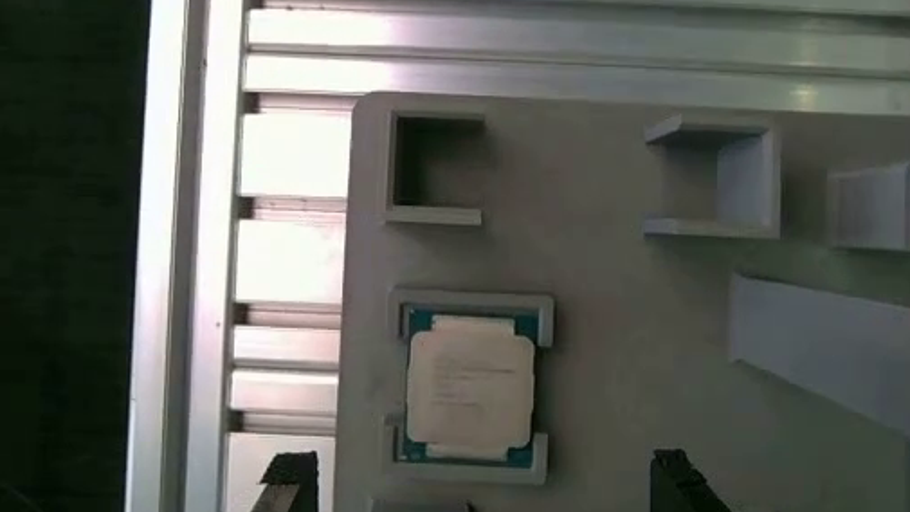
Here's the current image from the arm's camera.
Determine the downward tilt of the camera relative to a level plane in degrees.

88°.

